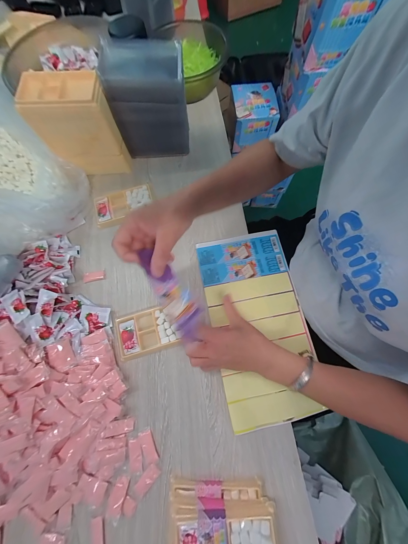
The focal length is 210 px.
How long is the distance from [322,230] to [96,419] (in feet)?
1.49

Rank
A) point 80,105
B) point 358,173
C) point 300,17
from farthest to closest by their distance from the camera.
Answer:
point 300,17, point 80,105, point 358,173

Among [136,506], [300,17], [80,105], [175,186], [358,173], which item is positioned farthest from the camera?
[300,17]

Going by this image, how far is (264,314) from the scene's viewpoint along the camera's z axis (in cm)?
38.4

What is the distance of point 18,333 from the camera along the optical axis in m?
0.34

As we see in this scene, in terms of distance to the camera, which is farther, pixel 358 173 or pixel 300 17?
pixel 300 17

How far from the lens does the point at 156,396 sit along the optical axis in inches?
13.82

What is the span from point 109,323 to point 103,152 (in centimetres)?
35.6

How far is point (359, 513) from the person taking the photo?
628 mm

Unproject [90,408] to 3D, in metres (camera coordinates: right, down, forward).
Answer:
(-0.181, 0.218, 0.328)

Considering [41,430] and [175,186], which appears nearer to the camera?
[41,430]

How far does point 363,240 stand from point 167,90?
1.317ft

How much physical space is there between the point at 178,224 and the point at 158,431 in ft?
1.09

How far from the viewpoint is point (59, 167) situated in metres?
0.44

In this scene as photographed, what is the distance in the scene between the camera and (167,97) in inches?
14.85

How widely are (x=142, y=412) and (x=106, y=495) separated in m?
0.12

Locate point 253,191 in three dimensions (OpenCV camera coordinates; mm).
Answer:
(86, -138, 354)

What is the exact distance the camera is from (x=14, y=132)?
0.46 m

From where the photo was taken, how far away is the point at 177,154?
49.4 centimetres

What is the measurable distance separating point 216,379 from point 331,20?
2.782ft

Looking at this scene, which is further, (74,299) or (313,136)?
(74,299)

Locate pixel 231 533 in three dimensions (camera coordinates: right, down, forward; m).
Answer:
(0.035, 0.334, 0.262)

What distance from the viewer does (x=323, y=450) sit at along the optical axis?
0.77m
